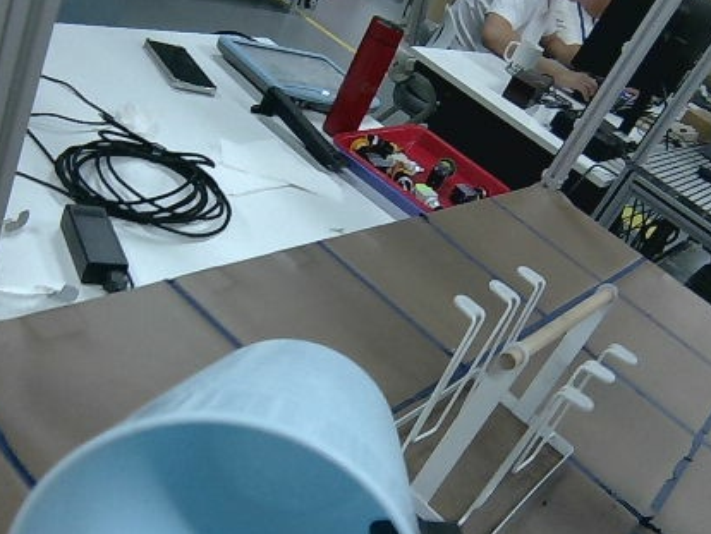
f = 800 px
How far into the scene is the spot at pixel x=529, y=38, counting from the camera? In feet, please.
9.2
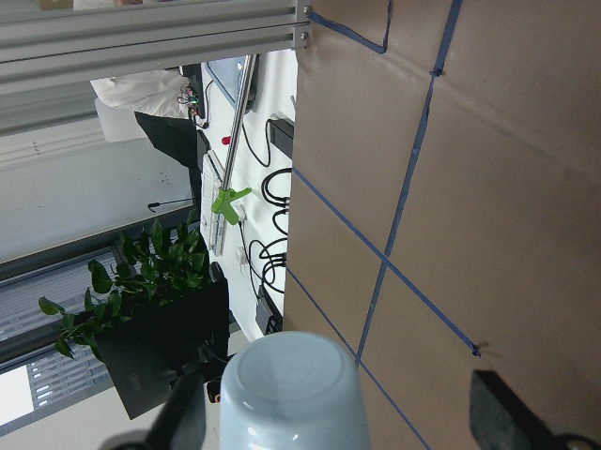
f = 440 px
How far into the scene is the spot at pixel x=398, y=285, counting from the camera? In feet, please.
1.9
